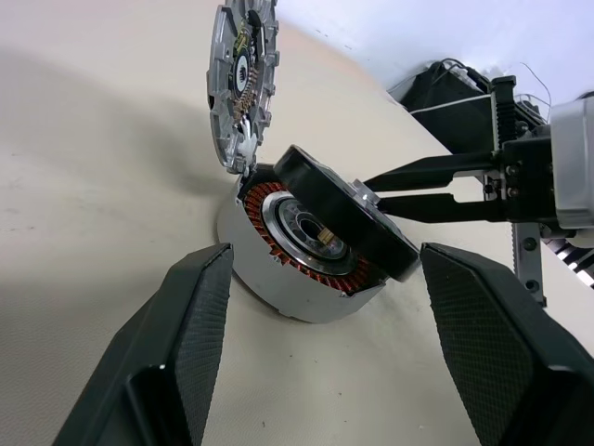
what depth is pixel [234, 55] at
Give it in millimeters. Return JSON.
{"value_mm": 159}
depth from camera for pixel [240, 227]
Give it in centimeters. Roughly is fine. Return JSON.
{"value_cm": 17}
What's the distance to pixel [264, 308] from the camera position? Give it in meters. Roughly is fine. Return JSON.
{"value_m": 0.17}
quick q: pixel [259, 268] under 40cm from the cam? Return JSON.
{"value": true}
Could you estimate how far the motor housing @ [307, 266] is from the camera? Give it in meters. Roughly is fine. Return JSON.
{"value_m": 0.17}
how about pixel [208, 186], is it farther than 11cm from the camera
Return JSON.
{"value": true}
